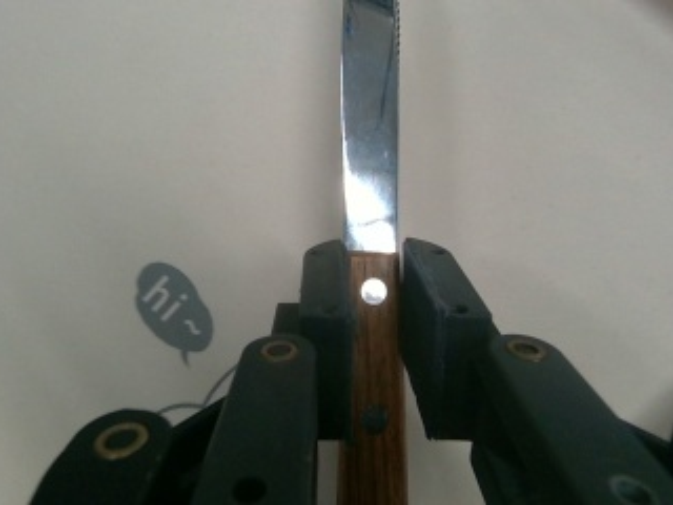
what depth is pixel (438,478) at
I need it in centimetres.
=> Pixel (438,478) has a depth from the camera of 12.2 centimetres.
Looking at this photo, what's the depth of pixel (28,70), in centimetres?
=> The camera is separated from pixel (28,70) by 16.8 centimetres.
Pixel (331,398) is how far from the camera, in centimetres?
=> The range from the camera to pixel (331,398) is 7.6 centimetres.
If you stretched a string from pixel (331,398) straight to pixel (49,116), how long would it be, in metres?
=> Pixel (49,116) lies at a distance from pixel (331,398) of about 0.152 metres.
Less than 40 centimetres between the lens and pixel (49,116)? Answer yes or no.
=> Yes
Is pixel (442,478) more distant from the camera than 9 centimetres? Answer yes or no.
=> Yes
